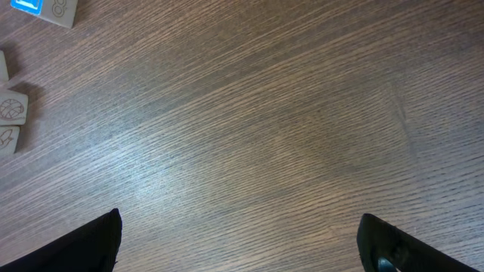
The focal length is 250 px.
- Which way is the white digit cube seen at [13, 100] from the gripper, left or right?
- From what I can see, left.
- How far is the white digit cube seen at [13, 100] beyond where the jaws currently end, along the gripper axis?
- Approx. 0.14 metres.
